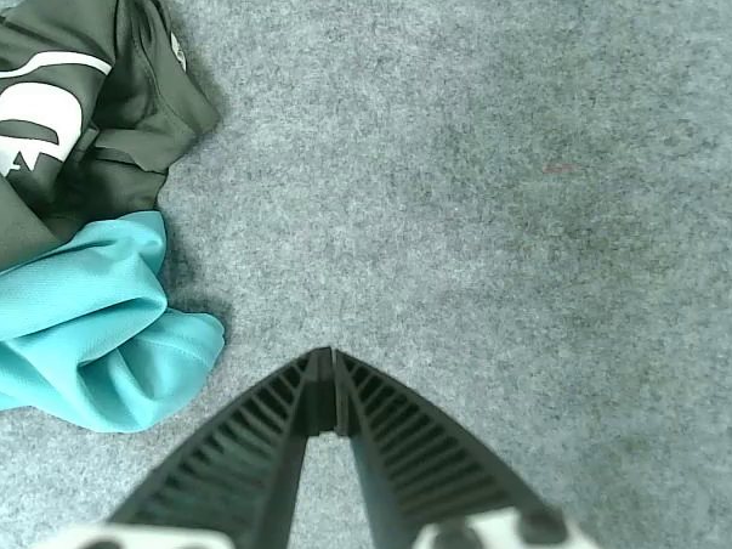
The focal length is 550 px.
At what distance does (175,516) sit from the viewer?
0.270 feet

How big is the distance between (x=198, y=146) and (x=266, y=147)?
0.116 ft

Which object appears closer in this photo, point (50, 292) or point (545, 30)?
point (50, 292)

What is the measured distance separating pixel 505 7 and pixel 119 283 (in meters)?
0.224

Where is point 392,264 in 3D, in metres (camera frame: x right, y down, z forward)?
(0.013, -0.005, 0.273)

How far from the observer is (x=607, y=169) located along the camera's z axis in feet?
0.863

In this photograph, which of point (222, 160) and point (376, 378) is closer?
point (376, 378)

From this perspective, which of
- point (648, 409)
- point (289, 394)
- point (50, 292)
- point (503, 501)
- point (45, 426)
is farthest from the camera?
point (45, 426)

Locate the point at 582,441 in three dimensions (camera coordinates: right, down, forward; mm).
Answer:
(103, 80, 264)

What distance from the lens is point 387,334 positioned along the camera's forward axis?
27.3cm

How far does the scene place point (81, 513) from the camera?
289 millimetres

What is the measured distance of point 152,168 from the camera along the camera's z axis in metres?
0.264

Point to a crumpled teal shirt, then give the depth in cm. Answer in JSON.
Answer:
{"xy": [90, 332], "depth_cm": 23.9}

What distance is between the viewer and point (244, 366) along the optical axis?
0.280m

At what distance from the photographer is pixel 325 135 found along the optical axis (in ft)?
0.906

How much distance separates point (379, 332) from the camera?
27.3cm

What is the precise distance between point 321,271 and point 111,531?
203mm

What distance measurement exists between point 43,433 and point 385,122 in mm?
242

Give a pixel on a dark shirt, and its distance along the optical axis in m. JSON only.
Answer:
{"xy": [66, 111], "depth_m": 0.243}
